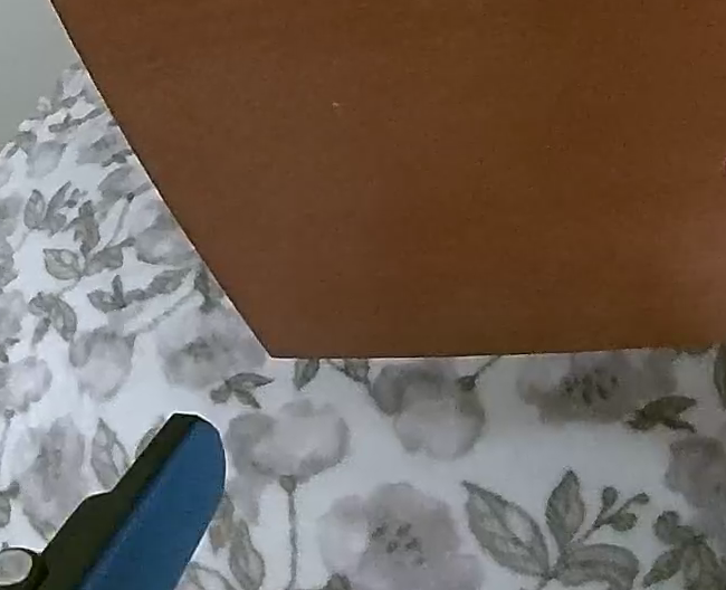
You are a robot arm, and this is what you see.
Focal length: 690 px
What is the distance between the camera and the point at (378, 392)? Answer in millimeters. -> ~341 mm
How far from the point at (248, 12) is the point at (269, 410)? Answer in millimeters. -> ~267 mm
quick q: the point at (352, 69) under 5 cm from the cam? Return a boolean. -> False
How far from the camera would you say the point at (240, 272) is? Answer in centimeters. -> ~17.5 cm
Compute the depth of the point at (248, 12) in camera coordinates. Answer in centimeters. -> ~11.3 cm
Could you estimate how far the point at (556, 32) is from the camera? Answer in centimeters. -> ~10.5 cm
